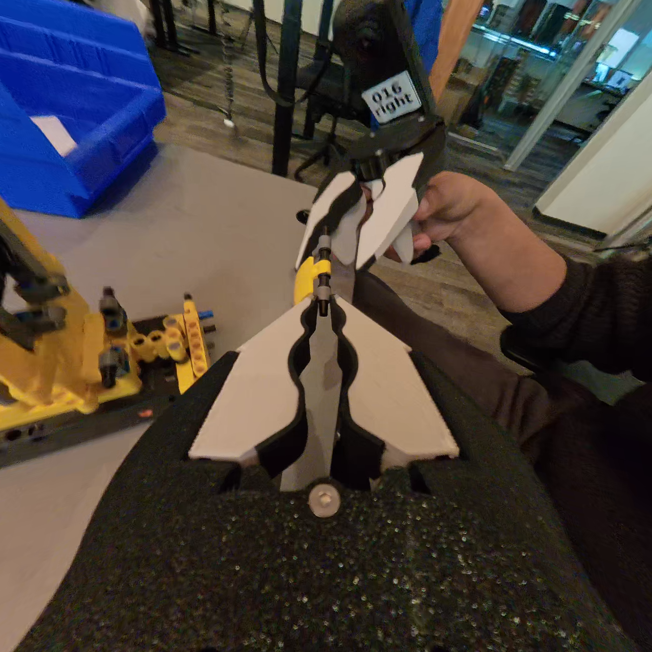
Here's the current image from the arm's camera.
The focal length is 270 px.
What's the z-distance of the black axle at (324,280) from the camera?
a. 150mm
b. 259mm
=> a
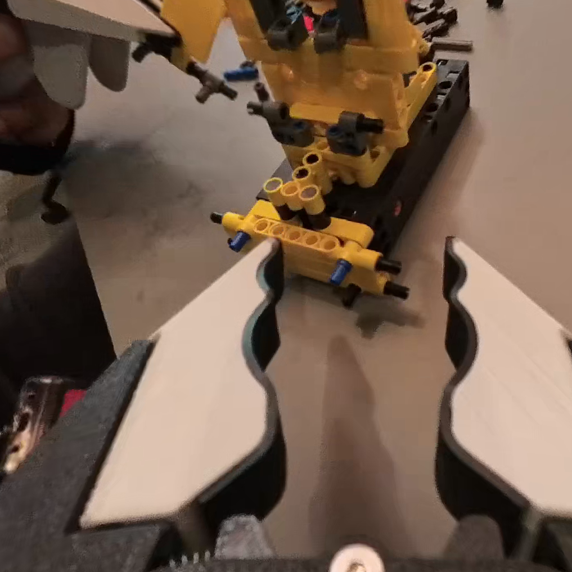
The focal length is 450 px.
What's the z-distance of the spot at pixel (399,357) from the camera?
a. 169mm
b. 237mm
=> a
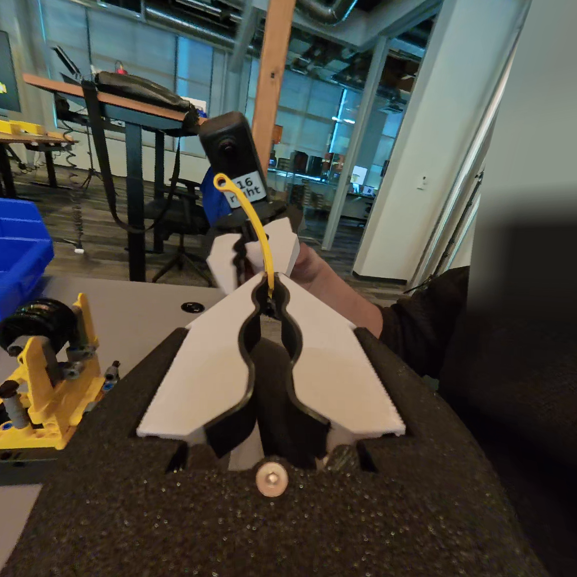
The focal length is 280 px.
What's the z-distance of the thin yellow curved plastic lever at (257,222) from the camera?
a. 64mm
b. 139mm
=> b
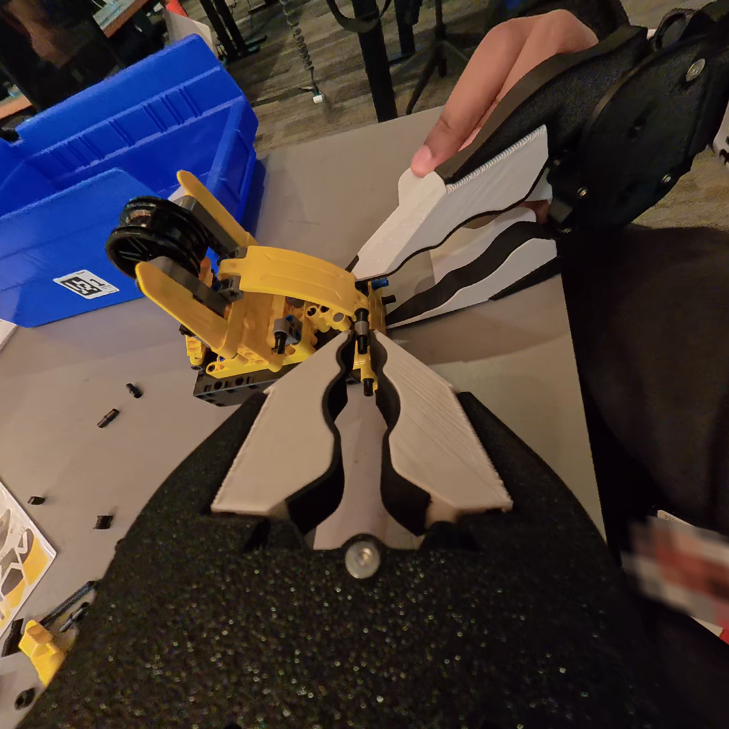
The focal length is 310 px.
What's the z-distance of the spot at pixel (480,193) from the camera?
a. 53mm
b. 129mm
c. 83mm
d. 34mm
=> b
